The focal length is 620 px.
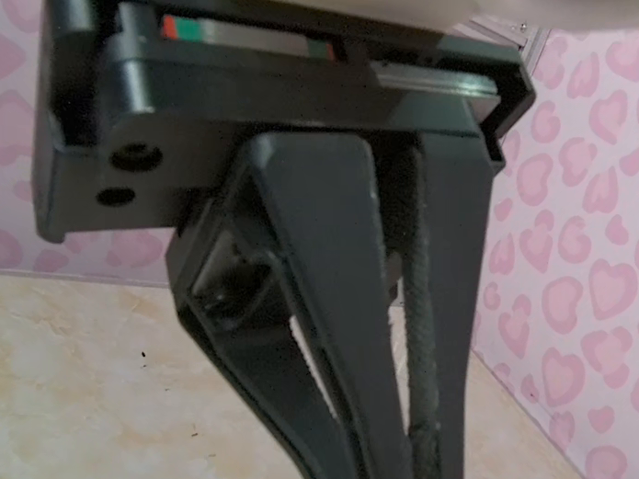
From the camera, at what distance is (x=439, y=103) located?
0.129m

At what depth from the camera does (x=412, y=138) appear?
124 millimetres

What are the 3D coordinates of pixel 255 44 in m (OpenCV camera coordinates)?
(-0.010, -0.032, 0.114)

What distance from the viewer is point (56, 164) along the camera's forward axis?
0.122m

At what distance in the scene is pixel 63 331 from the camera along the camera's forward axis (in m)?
0.648

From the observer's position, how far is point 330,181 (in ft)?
0.363

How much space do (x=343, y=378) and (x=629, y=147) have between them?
732 millimetres

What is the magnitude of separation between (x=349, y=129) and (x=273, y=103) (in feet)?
0.048

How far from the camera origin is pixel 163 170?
116 millimetres

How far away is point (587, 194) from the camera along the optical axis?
76.4cm

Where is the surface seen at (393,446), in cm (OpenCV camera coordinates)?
(1.4, 3.4, 10.9)

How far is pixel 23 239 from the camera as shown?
30.48 inches

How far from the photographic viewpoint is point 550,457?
0.690 meters

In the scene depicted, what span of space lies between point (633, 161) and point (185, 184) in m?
0.725

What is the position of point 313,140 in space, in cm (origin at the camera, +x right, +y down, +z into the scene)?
(0.0, -1.6, 11.1)

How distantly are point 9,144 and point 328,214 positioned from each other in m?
0.699
